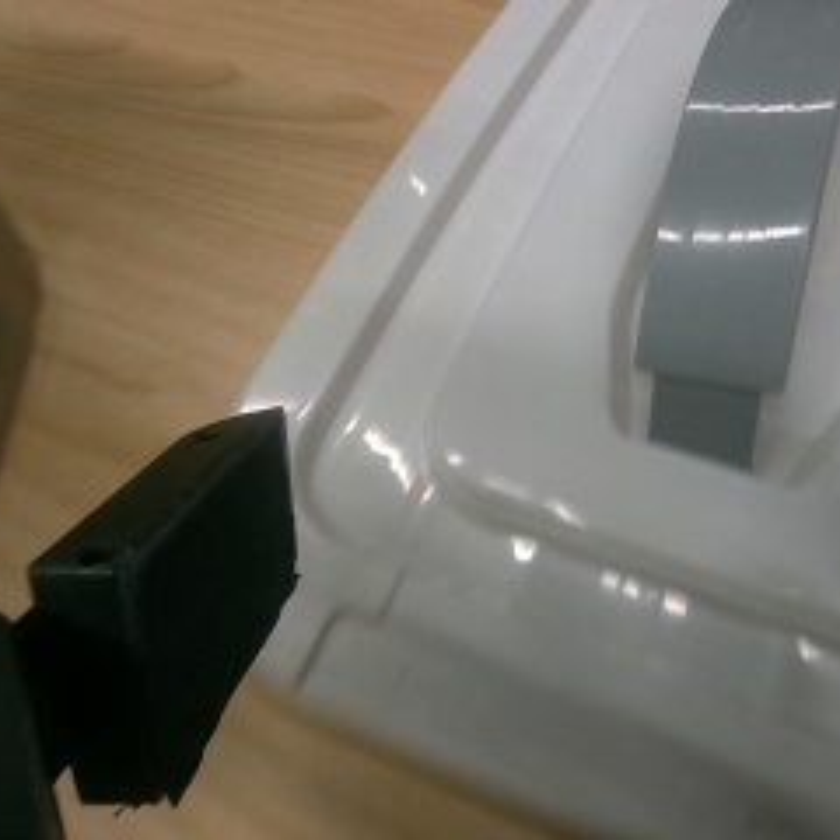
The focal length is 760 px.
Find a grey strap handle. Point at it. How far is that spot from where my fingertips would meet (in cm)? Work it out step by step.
Where the fingertips would meet: at (576, 463), depth ≈ 11.2 cm
Grey strap handle: at (750, 152), depth ≈ 12.0 cm
Ahead = object depth - fingertip depth = 12.0 - 11.2 = 0.8 cm
Right of the fingertips ≈ 2.8 cm
Down from the fingertips ≈ -4.9 cm
Straight-line distance = √(ahead² + right² + down²) = √(0.8² + 2.8² + (-4.9)²) = 5.7 cm
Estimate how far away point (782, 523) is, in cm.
13.3
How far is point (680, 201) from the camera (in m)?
0.121
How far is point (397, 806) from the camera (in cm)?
11.5
